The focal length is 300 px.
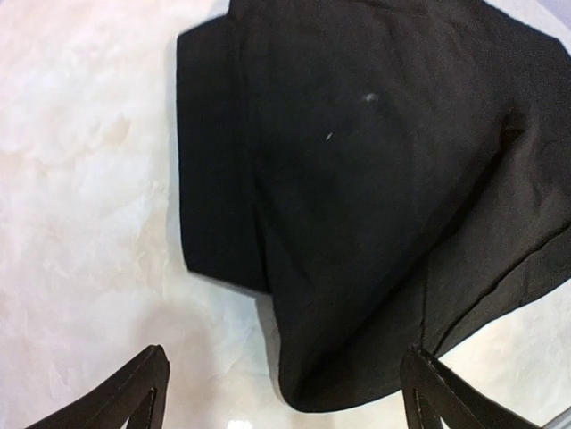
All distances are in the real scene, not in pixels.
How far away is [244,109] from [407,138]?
0.102 meters

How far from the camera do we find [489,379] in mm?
168

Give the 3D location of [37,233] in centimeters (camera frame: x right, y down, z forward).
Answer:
(-13.6, 1.3, 13.0)

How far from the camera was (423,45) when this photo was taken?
0.688ft

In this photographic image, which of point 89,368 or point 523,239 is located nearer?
point 89,368

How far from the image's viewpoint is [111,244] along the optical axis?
0.139m

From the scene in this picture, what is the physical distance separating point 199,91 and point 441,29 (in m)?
0.230

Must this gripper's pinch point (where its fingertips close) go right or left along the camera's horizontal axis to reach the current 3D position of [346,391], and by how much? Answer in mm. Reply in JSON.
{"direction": "right", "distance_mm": 31}

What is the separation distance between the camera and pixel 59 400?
112mm

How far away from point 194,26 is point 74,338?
20.7cm

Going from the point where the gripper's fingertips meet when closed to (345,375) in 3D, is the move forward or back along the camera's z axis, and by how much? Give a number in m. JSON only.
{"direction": "forward", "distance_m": 0.039}

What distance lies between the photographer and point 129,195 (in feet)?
0.482

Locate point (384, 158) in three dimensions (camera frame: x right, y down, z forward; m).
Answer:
(0.059, -0.030, 0.169)

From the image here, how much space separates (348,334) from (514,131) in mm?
210

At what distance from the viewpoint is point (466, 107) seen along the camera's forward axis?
0.664ft

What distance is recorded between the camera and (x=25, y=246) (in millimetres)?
127

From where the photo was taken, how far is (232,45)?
0.538 ft

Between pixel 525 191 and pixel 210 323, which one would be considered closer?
pixel 210 323

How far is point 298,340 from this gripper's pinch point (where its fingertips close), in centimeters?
3.8

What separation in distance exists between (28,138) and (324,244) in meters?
0.188

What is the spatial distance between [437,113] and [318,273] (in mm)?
146

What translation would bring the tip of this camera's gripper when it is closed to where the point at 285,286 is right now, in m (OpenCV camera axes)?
(0.000, -0.018, 0.042)

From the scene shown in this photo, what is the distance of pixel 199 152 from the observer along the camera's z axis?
0.496 ft

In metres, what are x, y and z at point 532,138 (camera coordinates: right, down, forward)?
(0.199, -0.056, 0.182)

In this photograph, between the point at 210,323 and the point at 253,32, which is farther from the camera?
the point at 253,32
